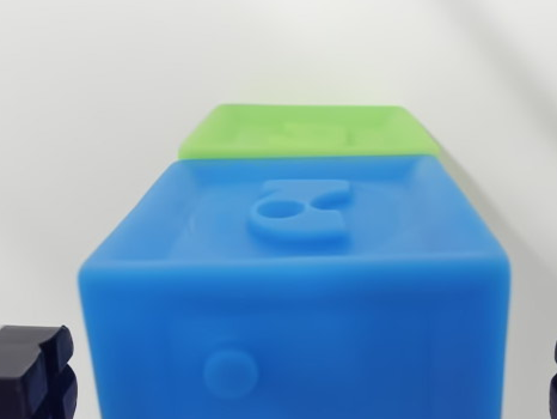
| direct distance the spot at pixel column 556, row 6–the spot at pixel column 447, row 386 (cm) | 12 |
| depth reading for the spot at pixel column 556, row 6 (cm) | 16 |
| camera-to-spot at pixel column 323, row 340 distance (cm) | 8 |
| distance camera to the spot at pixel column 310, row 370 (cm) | 8 |
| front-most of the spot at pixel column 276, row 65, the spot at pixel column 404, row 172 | spot at pixel column 404, row 172 |
